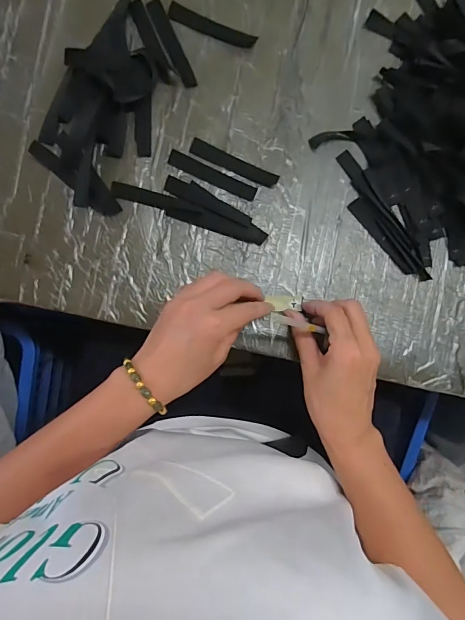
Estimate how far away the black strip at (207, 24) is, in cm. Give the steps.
Opposite edges: (168, 9), (254, 46)
True span: about 9.3 cm
Span in the image = sqrt((254 - 168)^2 + (46 - 9)^2) = 94 px
Focal length: about 380 px
Depth = focal length * true span / span in the image = 380 * 9.3 / 94 = 37.6 cm
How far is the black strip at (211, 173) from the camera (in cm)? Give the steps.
Opposite edges: (169, 155), (254, 197)
True span: about 9.4 cm
Span in the image = sqrt((254 - 169)^2 + (197 - 155)^2) = 95 px
Depth = focal length * true span / span in the image = 380 * 9.4 / 95 = 37.6 cm
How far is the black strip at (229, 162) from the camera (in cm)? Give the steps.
Opposite edges: (190, 144), (276, 184)
True span: about 9.4 cm
Span in the image = sqrt((276 - 190)^2 + (184 - 144)^2) = 95 px
Depth = focal length * true span / span in the image = 380 * 9.4 / 95 = 37.6 cm
